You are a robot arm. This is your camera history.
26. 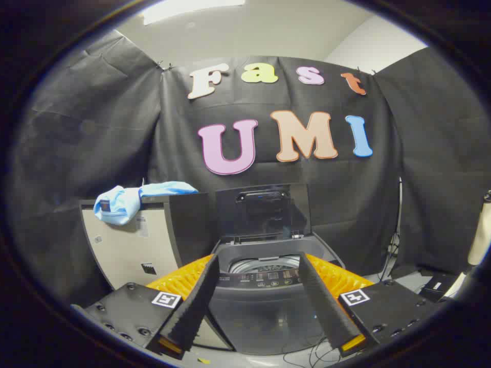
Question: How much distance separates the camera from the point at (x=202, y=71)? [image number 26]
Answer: The photo places the point at (x=202, y=71) at a depth of 92 cm.

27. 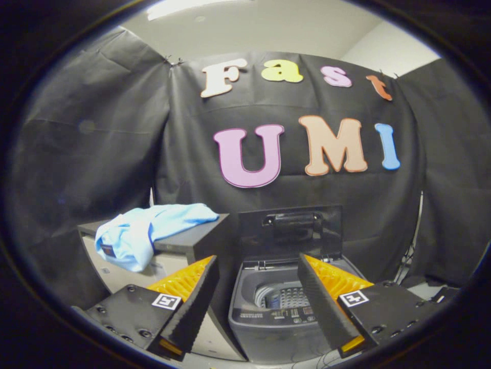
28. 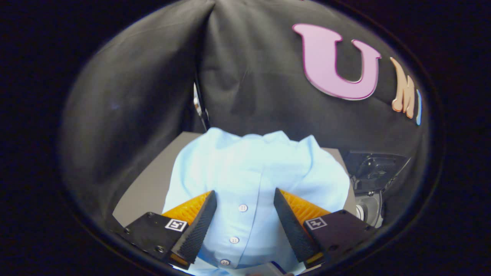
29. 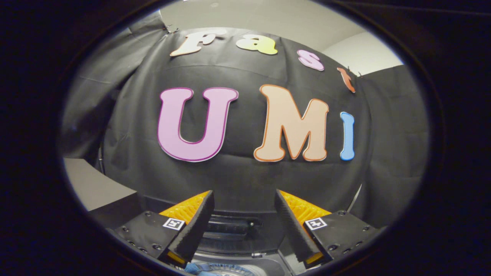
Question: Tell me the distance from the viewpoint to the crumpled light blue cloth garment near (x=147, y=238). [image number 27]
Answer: The range from the camera to the crumpled light blue cloth garment near (x=147, y=238) is 23 cm.

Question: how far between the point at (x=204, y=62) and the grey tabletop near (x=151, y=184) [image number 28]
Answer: The distance separating the point at (x=204, y=62) and the grey tabletop near (x=151, y=184) is roughly 43 cm.

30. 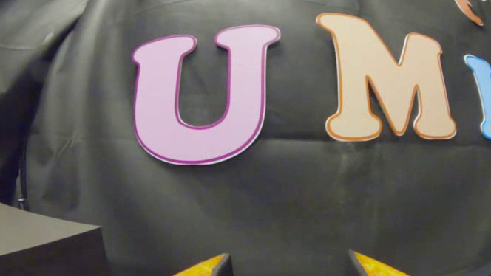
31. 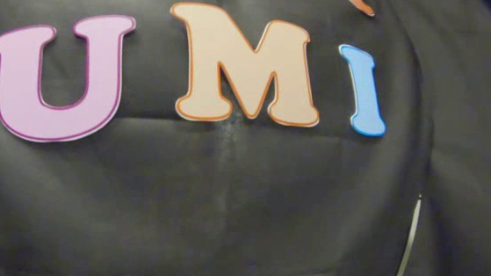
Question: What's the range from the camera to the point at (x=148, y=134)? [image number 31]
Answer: Looking through the camera, the point at (x=148, y=134) is about 51 cm away.

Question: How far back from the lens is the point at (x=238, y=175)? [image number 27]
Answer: The camera sees the point at (x=238, y=175) at a depth of 73 cm.

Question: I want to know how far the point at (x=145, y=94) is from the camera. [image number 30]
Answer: The point at (x=145, y=94) sits 44 cm from the camera.

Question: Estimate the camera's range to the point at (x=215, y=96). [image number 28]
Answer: The depth of the point at (x=215, y=96) is 42 cm.

